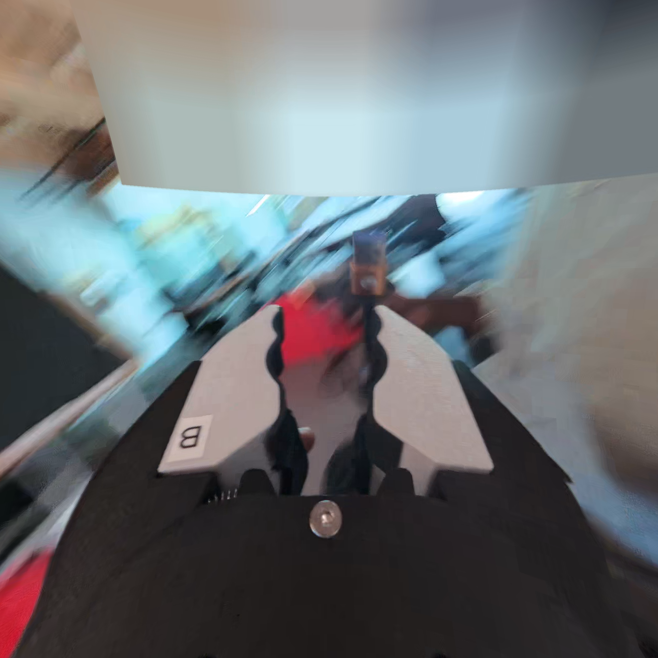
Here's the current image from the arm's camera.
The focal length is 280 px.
I'd like to know which is nearer the camera: the surface at 519,466 or the surface at 48,281. Format: JSON
Answer:
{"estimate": "surface at 519,466"}
Which is the more distant of the surface at 401,297 and the surface at 107,433? Format: JSON
Answer:
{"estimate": "surface at 107,433"}
the surface at 577,319 further from lens than the surface at 446,357
Format: JSON
Answer:
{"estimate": true}
Could you estimate how far the surface at 128,237 is from the camera? In centimeters, please. Format: JSON
Answer:
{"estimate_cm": 494.7}
In three-dimensional space, how far apart are the surface at 577,319 and the surface at 128,237? In centimeters, please. Format: JSON
Answer:
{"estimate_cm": 627.6}
